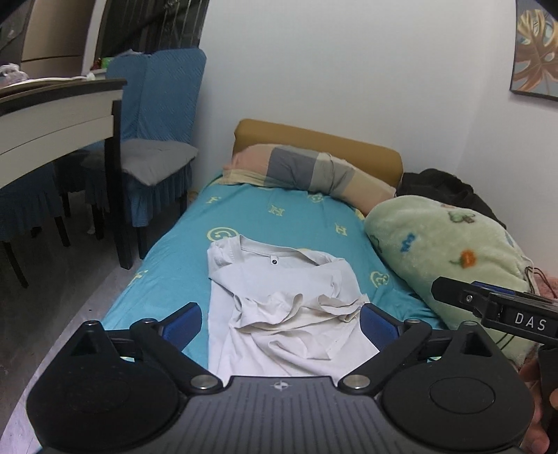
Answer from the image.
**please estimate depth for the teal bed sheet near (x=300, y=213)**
79.3 centimetres, roughly.

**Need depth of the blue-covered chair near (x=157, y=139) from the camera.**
Close to 111.0 centimetres.

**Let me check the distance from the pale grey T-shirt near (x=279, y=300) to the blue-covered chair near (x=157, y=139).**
Just about 111.4 centimetres.

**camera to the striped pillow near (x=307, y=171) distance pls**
Its depth is about 91.3 centimetres.

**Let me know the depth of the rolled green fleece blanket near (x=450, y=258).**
Looks like 47.9 centimetres.

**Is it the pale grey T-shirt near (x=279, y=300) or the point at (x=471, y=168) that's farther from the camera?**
The point at (x=471, y=168), I'd say.

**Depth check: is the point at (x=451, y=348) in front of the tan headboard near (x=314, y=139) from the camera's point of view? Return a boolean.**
True

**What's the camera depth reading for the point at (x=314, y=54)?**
Approximately 101.0 centimetres.

